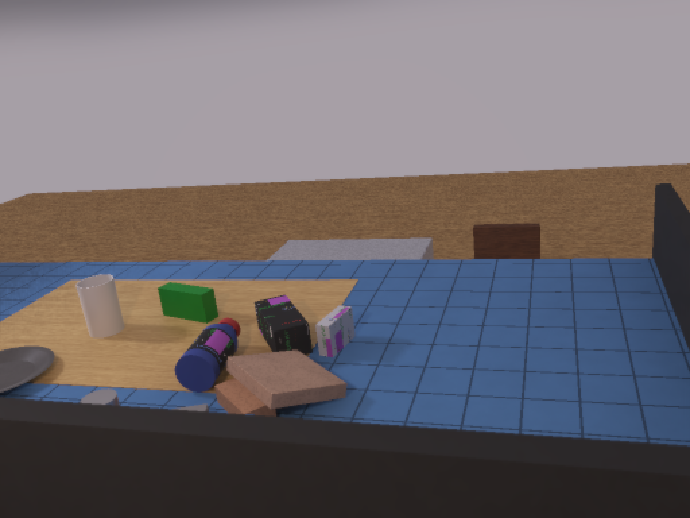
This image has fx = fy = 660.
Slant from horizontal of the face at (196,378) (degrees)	90
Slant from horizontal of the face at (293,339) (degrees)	90
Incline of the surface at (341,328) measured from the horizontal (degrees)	90
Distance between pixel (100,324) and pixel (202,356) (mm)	257
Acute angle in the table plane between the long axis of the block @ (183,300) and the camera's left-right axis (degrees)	32
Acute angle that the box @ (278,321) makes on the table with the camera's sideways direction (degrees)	70
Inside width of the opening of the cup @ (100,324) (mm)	48
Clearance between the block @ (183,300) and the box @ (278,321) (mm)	86
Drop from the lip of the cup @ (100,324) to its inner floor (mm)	72
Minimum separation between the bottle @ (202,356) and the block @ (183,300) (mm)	82
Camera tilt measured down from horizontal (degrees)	19
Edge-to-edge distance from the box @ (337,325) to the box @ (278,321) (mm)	11
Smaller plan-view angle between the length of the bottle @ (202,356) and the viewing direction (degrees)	13
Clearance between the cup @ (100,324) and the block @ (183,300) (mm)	55
